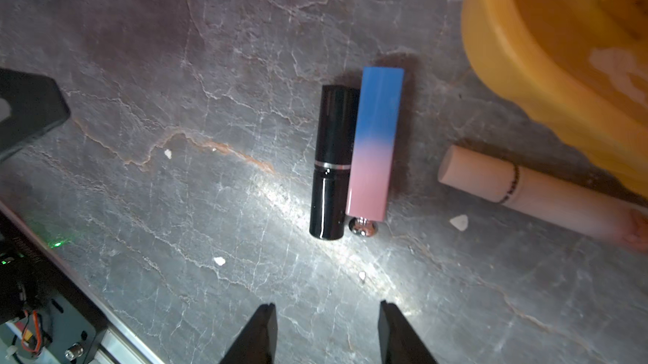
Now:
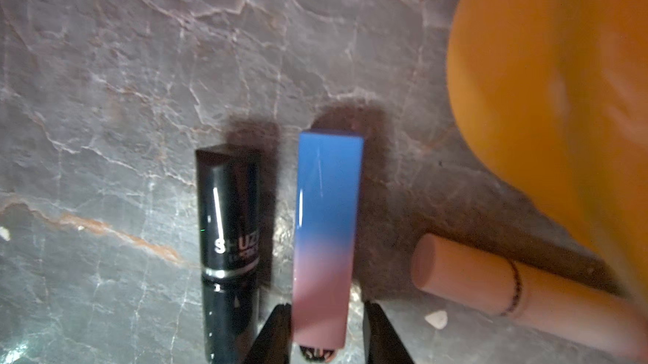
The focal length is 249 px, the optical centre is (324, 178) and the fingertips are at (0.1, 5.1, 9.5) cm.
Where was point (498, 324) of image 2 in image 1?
[511, 228]
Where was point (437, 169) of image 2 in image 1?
[458, 101]
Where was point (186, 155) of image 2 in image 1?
[285, 97]
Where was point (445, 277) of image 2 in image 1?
[460, 168]
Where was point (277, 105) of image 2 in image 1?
[346, 61]
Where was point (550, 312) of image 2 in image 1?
[542, 197]
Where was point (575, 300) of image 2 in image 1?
[565, 189]
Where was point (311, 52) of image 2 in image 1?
[371, 24]
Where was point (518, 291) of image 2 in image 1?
[516, 178]
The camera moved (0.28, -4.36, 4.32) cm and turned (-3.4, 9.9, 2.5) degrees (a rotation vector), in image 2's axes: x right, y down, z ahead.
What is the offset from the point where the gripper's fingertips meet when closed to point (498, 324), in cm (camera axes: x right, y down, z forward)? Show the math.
Same point in image 1: (511, 228)
Lens distortion: small
With the camera's turn undone = (511, 228) rotated by (3.4, -9.9, -2.5) degrees = (451, 202)
Shift in y = 202 - 324 = -122 px
Pixels from centre = 202 - 178 = 24 px
Depth = (focal length * move down - pixels from centre * move ahead) / shift = (249 * (-4.36) - 24 * 4.32) / (-122) = (-1085.64 - 103.68) / (-122) = -1189.32 / (-122) = 9.7 cm
Right of the camera ≈ 6.8 cm
Down from the camera ≈ 5.4 cm
Offset = (right, down, depth) - fingertips = (6.8, 5.4, 9.7) - (0.1, 5.1, 9.5) = (6.7, 0.3, 0.2) cm
Is that point where the fingertips would close? no
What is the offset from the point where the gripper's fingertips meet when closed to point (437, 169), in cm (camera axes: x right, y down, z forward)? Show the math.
Same point in image 1: (458, 101)
Lens distortion: small
With the camera's turn undone = (458, 101) rotated by (3.4, -9.9, -2.5) degrees = (405, 86)
Shift in y = 86 - 169 = -83 px
Pixels from centre = 86 - 178 = -92 px
Depth = (focal length * move down - pixels from centre * move ahead) / shift = (249 * (-4.36) - (-92) * 4.32) / (-83) = (-1085.64 - (-397.44)) / (-83) = -688.2 / (-83) = 8.3 cm
Right of the camera = (x - centre x) * depth / focal length = (437 - 324) * 8.3 / 249 = 3.8 cm
Down from the camera = (y - centre y) * depth / focal length = (169 - 178) * 8.3 / 249 = -0.3 cm
Offset = (right, down, depth) - fingertips = (3.8, -0.3, 8.3) - (0.1, 5.1, 9.5) = (3.7, -5.4, -1.2) cm
Is that point where the fingertips would close? no
